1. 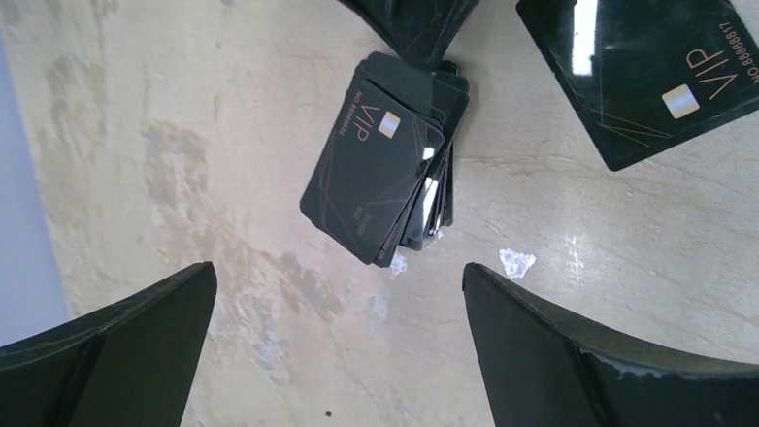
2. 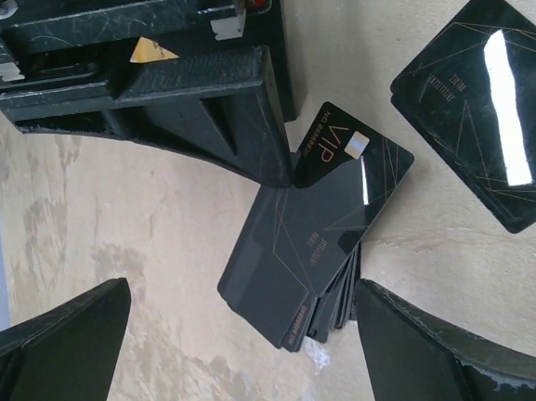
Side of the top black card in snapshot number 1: right.
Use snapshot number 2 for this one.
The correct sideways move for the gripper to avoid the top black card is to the left.
